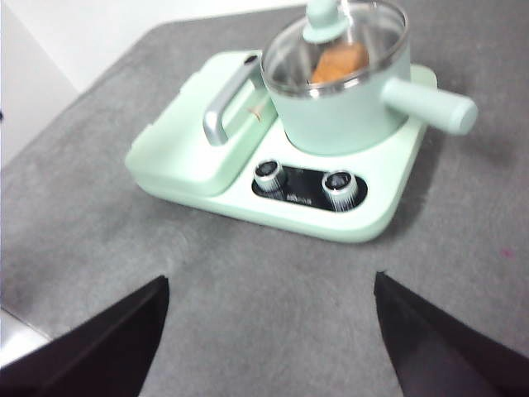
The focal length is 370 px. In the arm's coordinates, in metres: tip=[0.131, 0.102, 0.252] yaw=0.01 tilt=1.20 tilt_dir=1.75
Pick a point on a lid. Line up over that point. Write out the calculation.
Lid: pixel (343, 41)
Spot straight below the gripper: below the image
Offset right in the image ≈ 0.049 m
Offset up in the image ≈ 0.325 m
Image right, in the arm's axes = (cos(yaw), sin(yaw)) = (cos(0.01), sin(0.01)) = (1.000, 0.010)
Image up, in the arm's axes = (-sin(yaw), cos(yaw)) = (-0.010, 1.000)
Move = offset right × image right + offset up × image up = 0.049 × (1.000, 0.010) + 0.325 × (-0.010, 1.000) = (0.046, 0.325) m
New position = tip + move = (0.131, 0.102) + (0.046, 0.325) = (0.177, 0.427) m
Distance to move = √(0.046² + 0.325²) = 0.328 m
Lined up already (within 0.02 m)? 0.328 ≥ 0.02, so no
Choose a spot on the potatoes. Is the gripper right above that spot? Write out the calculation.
Potatoes: pixel (341, 62)
Spot straight below the gripper: below the image
Offset right in the image ≈ 0.042 m
Offset up in the image ≈ 0.297 m
Image right, in the arm's axes = (cos(yaw), sin(yaw)) = (cos(0.01), sin(0.01)) = (1.000, 0.010)
Image up, in the arm's axes = (-sin(yaw), cos(yaw)) = (-0.010, 1.000)
Move = offset right × image right + offset up × image up = 0.042 × (1.000, 0.010) + 0.297 × (-0.010, 1.000) = (0.039, 0.297) m
New position = tip + move = (0.131, 0.102) + (0.039, 0.297) = (0.170, 0.399) m
Distance to move = √(0.039² + 0.297²) = 0.300 m
Lined up (within 0.02 m)? 0.300 ≥ 0.02, so no
